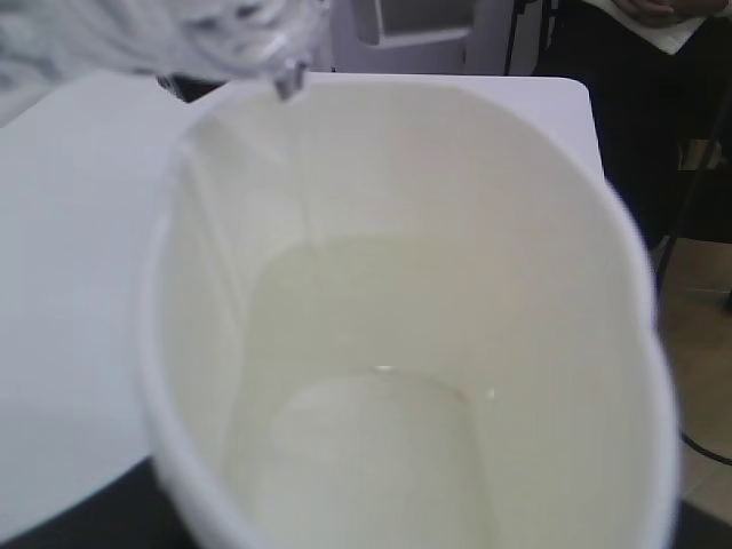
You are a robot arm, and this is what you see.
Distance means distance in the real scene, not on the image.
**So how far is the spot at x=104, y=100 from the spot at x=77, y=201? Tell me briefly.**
Approximately 20.8 cm.

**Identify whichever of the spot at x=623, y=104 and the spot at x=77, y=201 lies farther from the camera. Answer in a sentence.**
The spot at x=623, y=104 is further.

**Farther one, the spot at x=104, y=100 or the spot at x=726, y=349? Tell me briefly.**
The spot at x=726, y=349, by depth.

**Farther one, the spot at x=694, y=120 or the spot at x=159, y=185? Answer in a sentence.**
The more distant is the spot at x=694, y=120.

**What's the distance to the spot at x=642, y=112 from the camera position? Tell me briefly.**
Close to 116.2 cm.

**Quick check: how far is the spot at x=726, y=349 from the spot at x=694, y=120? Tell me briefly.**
Estimated: 52.3 cm.

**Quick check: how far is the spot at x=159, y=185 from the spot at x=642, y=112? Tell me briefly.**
Just about 102.8 cm.

